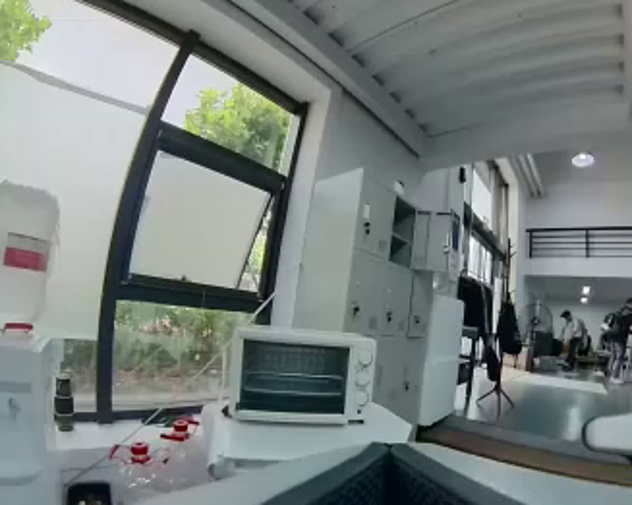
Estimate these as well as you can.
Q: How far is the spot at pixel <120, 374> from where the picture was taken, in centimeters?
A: 141.9
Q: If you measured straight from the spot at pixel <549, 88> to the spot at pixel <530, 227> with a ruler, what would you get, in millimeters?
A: 5618
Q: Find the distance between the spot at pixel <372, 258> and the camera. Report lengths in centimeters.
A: 157.2
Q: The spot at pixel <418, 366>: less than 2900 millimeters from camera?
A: yep
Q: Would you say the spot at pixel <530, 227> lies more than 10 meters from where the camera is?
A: nope
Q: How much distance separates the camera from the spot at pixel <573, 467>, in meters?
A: 1.051
